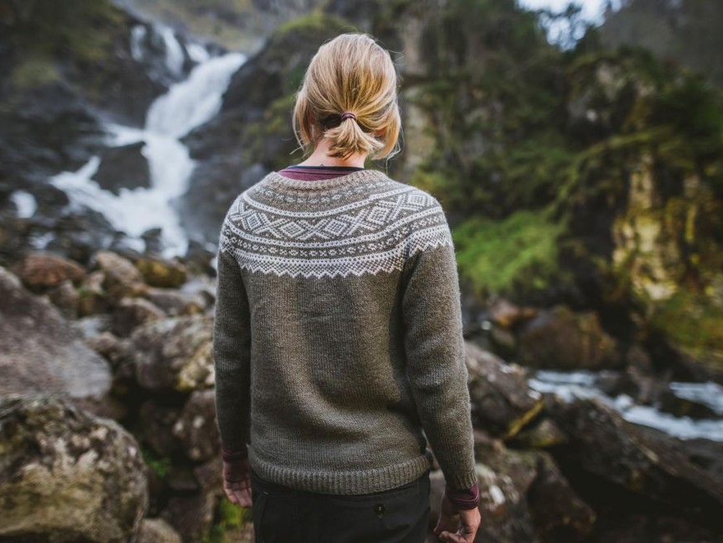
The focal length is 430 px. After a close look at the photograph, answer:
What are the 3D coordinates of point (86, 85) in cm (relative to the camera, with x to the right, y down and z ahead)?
(-2012, -1362, 3042)

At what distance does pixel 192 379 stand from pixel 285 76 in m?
33.4

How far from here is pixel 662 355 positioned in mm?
9922

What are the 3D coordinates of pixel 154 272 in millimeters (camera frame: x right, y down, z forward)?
(-4649, 18, 9404)

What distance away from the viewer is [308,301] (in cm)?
137

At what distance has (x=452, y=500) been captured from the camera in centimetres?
142

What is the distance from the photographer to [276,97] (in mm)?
32780

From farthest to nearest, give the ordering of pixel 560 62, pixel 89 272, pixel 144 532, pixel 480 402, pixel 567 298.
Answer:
pixel 560 62
pixel 567 298
pixel 89 272
pixel 480 402
pixel 144 532

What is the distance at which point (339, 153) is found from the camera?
136cm

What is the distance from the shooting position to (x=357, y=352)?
52.9 inches

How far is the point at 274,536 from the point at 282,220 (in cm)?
105

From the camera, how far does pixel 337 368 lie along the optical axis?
1362 millimetres

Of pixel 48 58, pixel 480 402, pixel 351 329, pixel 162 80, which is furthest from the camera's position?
pixel 162 80

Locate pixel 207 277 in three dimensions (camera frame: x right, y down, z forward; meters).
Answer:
(-5.22, 0.19, 14.21)

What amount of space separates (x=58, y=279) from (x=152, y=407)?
535cm

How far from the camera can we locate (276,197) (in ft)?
4.63

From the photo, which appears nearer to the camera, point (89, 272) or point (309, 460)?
point (309, 460)

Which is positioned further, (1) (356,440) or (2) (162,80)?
(2) (162,80)

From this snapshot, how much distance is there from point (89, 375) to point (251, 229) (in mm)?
2877

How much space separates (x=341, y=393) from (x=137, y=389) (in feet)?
9.09

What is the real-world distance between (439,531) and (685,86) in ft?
49.8

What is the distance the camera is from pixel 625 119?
15.3 m

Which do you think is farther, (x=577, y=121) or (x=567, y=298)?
(x=577, y=121)
